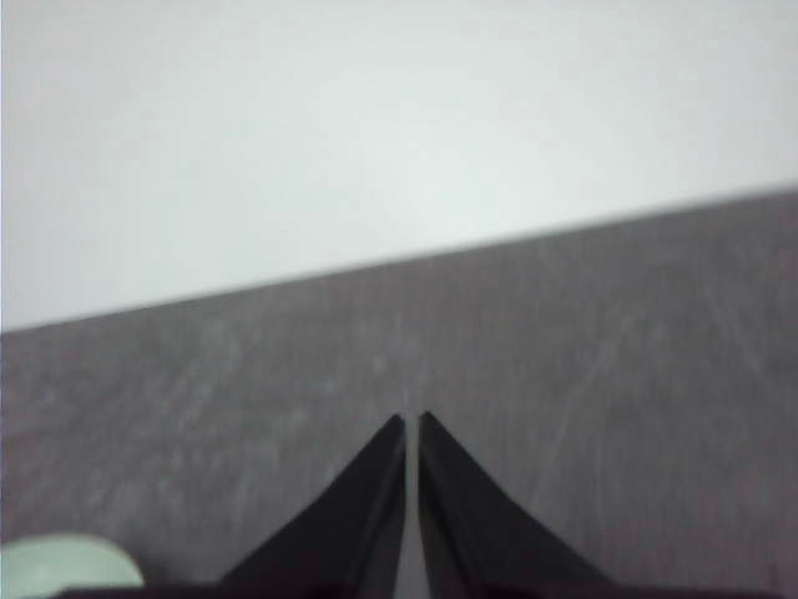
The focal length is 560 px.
forward distance from fingertips along the gripper's pointing direction to the green plate seen at <67, 563> ... 13.4 centimeters.
fingertip-to-green plate seen at <67, 563> lateral offset ... Left: 19.0 centimeters.
